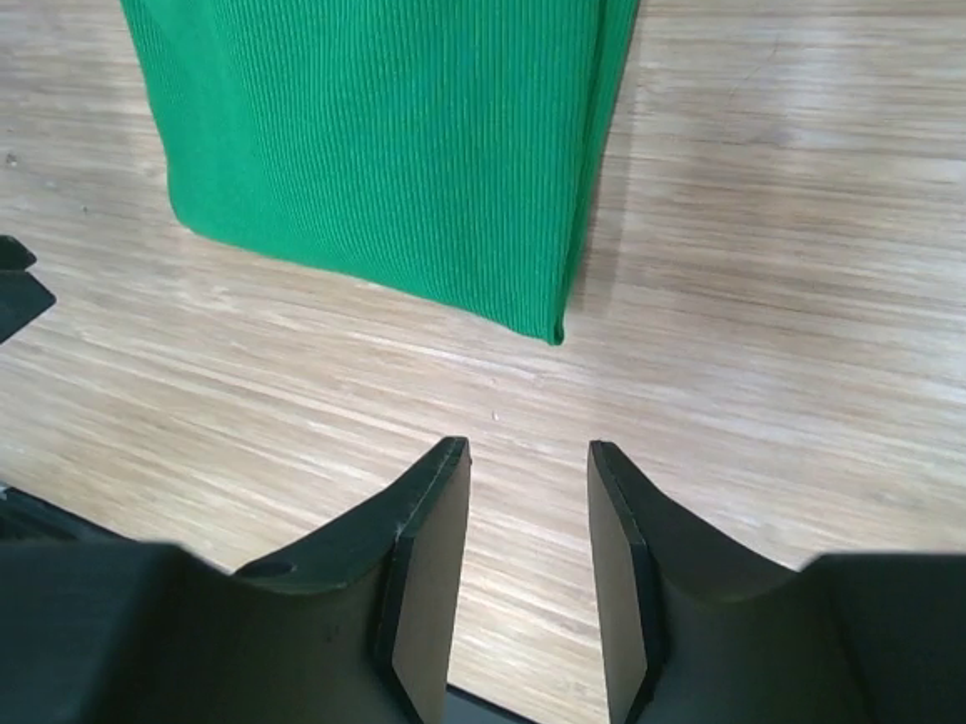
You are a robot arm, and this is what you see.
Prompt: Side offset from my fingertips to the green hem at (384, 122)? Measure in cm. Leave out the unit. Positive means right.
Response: -3.7

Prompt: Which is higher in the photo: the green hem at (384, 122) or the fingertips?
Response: the green hem at (384, 122)

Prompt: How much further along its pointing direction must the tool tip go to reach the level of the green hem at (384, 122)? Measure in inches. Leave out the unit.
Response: 3.0

